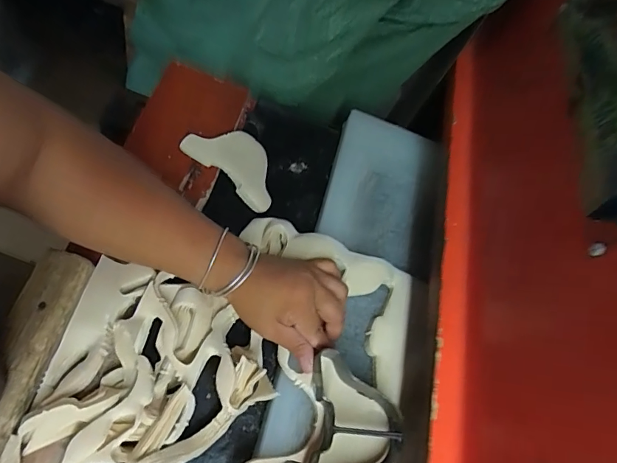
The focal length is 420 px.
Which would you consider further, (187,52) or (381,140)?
(187,52)

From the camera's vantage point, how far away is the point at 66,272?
0.370 m

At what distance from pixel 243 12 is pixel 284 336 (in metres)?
0.494

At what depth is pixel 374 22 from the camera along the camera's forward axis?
532 mm

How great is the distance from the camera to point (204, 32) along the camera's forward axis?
0.661 meters

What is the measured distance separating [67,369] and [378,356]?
0.953ft

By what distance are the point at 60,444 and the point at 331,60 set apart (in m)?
0.515

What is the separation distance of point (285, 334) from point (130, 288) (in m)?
0.152

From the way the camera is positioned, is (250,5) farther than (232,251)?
Yes

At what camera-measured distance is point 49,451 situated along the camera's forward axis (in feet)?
1.155

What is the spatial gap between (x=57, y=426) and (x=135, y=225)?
0.556 ft

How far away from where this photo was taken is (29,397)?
344mm

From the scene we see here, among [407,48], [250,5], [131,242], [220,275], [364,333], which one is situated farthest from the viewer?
[250,5]

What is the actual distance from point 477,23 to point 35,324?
0.564 metres

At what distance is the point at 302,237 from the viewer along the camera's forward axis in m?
0.471

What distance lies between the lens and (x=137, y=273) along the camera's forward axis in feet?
1.332

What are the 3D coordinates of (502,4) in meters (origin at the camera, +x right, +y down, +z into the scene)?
(0.219, -0.257, 0.477)

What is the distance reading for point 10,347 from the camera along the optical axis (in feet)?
1.104

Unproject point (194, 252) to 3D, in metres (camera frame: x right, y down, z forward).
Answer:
(-0.105, 0.019, 0.388)

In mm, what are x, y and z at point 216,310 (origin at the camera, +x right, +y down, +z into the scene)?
(-91, 79, 420)

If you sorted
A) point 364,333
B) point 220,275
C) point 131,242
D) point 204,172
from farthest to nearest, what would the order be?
point 204,172 > point 364,333 > point 220,275 > point 131,242

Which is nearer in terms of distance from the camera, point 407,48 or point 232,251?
point 232,251

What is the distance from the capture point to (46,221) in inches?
13.39
